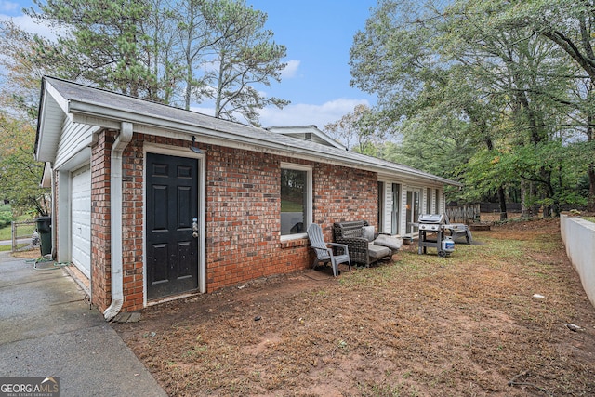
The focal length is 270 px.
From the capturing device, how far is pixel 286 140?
592 centimetres

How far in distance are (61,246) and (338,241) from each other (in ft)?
20.4

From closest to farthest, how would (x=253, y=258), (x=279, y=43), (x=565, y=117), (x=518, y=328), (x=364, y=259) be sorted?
(x=518, y=328) < (x=253, y=258) < (x=364, y=259) < (x=565, y=117) < (x=279, y=43)

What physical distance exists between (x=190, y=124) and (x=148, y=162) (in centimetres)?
80

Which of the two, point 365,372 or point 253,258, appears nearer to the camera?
point 365,372

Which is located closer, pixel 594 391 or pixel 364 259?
pixel 594 391

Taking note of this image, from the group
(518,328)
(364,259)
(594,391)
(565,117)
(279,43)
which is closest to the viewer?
(594,391)

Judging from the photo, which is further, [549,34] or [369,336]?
[549,34]

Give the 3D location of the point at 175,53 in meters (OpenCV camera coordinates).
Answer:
(-6.37, -7.56, 14.11)

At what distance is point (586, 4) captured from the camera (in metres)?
6.40

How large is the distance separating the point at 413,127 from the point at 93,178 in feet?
44.8

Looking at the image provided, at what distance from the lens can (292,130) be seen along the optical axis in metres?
9.30

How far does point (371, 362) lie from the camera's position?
2371mm

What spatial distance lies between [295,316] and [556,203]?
54.5 feet

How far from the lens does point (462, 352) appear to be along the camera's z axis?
2.51 meters

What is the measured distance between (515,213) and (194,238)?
2792 centimetres

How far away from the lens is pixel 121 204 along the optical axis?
3244 mm

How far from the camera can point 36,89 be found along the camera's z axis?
39.4ft

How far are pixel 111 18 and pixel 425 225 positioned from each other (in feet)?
43.8

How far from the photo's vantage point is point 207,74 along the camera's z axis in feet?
48.5

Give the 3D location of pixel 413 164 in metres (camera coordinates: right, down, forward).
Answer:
(9.16, -2.72, 21.41)

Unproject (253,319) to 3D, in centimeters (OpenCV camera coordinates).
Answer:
(-54, 146, 328)

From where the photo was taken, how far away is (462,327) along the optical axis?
3018 mm
